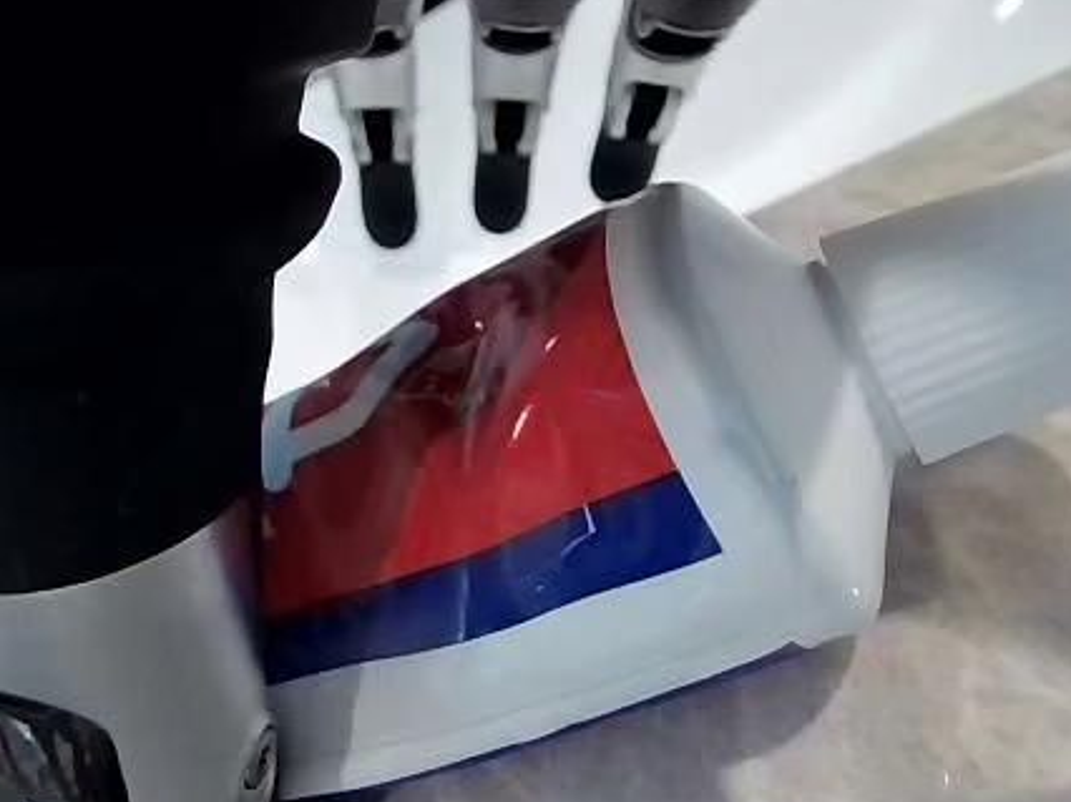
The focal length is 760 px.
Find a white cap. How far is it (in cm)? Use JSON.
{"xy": [1009, 302], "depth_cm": 8.5}
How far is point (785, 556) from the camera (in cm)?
7.5
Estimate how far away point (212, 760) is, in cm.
8.0
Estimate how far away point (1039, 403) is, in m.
0.085
